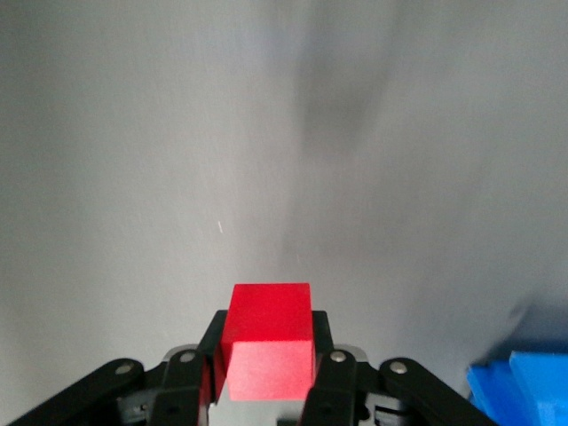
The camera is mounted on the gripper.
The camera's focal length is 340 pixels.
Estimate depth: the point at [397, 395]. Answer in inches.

Roughly 3.9 in

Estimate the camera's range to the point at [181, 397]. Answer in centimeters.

Roughly 9.0 cm

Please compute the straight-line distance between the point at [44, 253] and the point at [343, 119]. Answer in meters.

Roughly 0.258 m

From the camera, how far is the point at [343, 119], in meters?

Roughly 0.229 m

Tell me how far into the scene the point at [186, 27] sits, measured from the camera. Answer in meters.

Roughly 0.198 m

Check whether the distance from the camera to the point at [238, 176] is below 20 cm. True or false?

False

